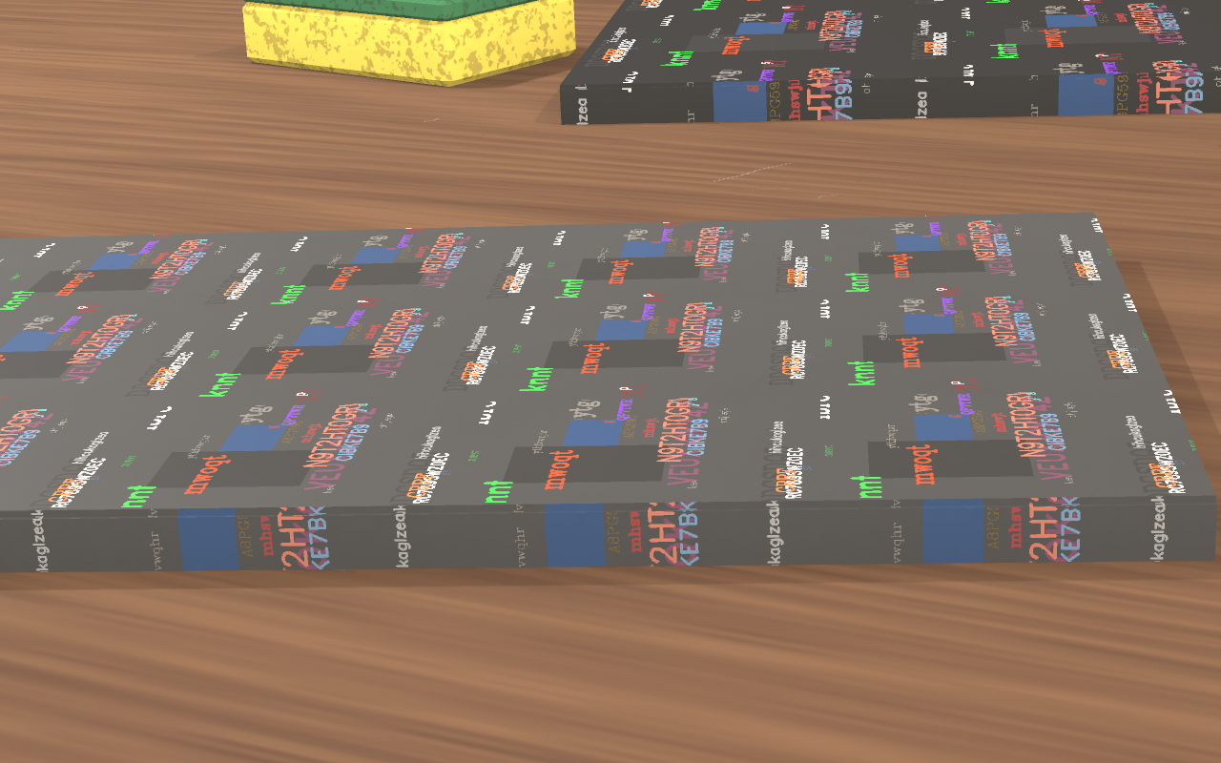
Report the depth value at point (809, 387). Use inches. 15.3 inches
Distance of point (1104, 450) from the lens (inches)? 13.9 inches
Is point (583, 210) more in the foreground than point (25, 469)? Nope
For this image, determine the depth of point (556, 134). Use inches. 24.7 inches
Is it point (501, 64) or point (373, 263) that's farther from the camera? Point (501, 64)
If you measured straight from point (1104, 450) to point (556, 134) with a ruler, what would you get (inches)? 11.7 inches
How distant is point (25, 469) from point (809, 387) (inches)? 5.0 inches
